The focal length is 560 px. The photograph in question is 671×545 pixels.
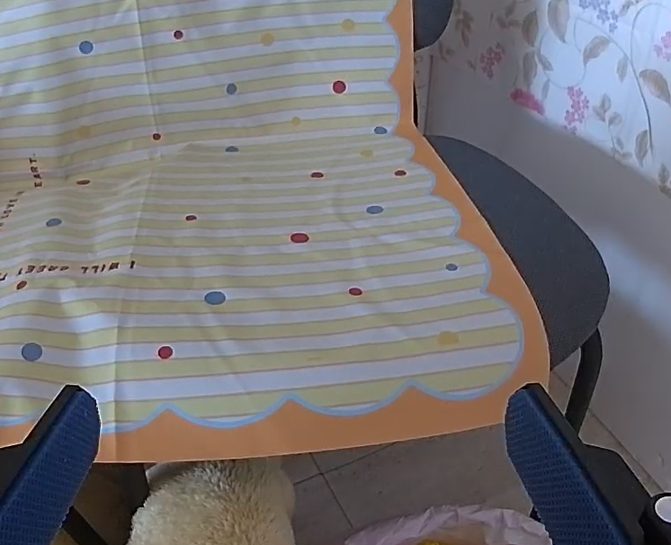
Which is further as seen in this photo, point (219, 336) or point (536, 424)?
point (219, 336)

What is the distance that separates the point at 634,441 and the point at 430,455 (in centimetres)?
34.2

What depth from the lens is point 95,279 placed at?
0.391m

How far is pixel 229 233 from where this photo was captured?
45.7 centimetres

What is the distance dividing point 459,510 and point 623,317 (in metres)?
0.458

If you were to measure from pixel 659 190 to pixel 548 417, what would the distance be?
67.5cm

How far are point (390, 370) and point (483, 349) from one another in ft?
0.217

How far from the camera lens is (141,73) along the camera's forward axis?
527 millimetres

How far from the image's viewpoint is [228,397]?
33.3cm

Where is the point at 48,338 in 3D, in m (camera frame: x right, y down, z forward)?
(-0.198, 0.048, 0.346)

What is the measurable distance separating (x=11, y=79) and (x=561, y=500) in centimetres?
60.3

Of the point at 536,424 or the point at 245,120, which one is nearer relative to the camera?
the point at 536,424

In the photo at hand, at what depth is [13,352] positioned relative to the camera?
330 millimetres

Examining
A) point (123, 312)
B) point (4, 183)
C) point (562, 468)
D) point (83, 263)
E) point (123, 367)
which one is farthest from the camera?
point (4, 183)

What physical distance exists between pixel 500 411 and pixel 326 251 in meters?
0.184

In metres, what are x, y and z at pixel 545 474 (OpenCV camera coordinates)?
(0.039, 0.037, 0.092)

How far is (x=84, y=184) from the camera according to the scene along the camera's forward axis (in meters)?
0.525

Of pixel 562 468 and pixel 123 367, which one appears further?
pixel 123 367

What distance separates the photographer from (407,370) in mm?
351

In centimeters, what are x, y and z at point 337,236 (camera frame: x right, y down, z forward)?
(0.2, -3.0, 46.1)

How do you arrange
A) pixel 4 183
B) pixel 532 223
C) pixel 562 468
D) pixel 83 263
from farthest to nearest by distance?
pixel 4 183
pixel 532 223
pixel 83 263
pixel 562 468

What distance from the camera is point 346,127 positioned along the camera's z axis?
619 millimetres

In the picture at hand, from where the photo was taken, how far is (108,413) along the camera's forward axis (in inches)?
12.65
